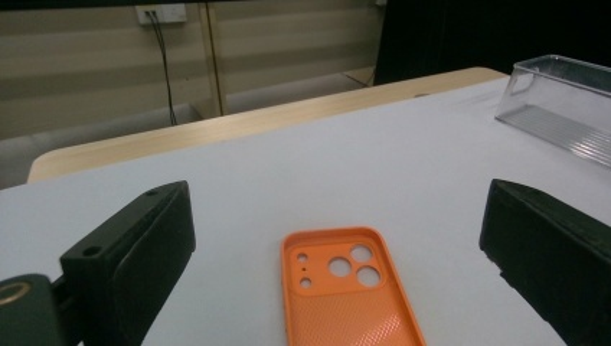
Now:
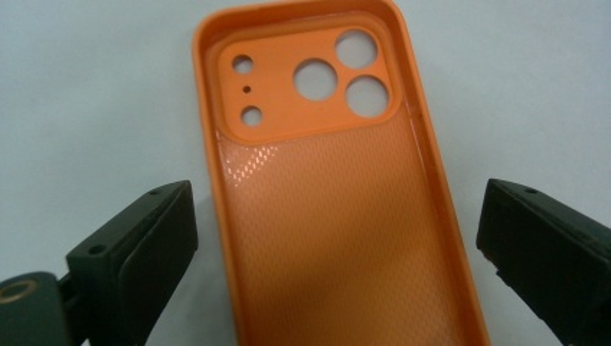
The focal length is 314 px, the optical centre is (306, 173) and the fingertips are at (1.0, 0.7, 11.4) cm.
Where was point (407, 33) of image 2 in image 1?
[386, 247]
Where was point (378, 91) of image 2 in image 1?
[374, 274]
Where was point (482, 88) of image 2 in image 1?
[434, 275]
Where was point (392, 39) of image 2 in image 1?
[379, 249]
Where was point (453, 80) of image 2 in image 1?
[416, 270]
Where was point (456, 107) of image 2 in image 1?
[420, 284]
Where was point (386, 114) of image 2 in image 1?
[379, 285]
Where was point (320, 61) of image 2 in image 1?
[342, 258]
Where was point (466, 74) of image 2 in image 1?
[423, 267]
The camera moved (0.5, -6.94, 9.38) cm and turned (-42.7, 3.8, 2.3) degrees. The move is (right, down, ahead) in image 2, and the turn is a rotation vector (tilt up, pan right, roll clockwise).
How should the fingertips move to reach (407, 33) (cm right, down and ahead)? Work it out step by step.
Same point in image 1: (386, 247)
Lens distortion: small
With the camera's turn undone = (386, 247) rotated by (42.7, -3.8, -2.3) degrees = (369, -7)
Shift in y = -7 - 33 = -40 px
Pixels from centre = -7 - 173 = -180 px
Depth = (focal length * move down - pixels from centre * move ahead) / shift = (314 * (-6.94) - (-180) * 9.38) / (-40) = (-2179.16 - (-1688.4)) / (-40) = -490.76 / (-40) = 12.3 cm
Right of the camera = (x - centre x) * depth / focal length = (407 - 306) * 12.3 / 314 = 4.0 cm
Down from the camera = (y - centre y) * depth / focal length = (33 - 173) * 12.3 / 314 = -5.5 cm
Offset = (right, down, depth) - fingertips = (4.0, -5.5, 12.3) - (1.0, 0.7, 11.4) = (3.0, -6.2, 0.9) cm
Would the fingertips close on that exact spot? no
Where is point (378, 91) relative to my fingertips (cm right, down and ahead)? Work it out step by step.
Same point in image 1: (374, 274)
Lens distortion: small
With the camera's turn undone = (374, 274) rotated by (42.7, -3.8, -2.3) degrees = (354, 25)
Shift in y = 25 - 91 = -66 px
Pixels from centre = 25 - 173 = -148 px
Depth = (focal length * move down - pixels from centre * move ahead) / shift = (314 * (-6.94) - (-148) * 9.38) / (-66) = (-2179.16 - (-1388.24)) / (-66) = -790.92 / (-66) = 12.0 cm
Right of the camera = (x - centre x) * depth / focal length = (378 - 306) * 12.0 / 314 = 2.8 cm
Down from the camera = (y - centre y) * depth / focal length = (91 - 173) * 12.0 / 314 = -3.1 cm
Offset = (right, down, depth) - fingertips = (2.8, -3.1, 12.0) - (1.0, 0.7, 11.4) = (1.8, -3.8, 0.6) cm
Would the fingertips close on that exact spot? no
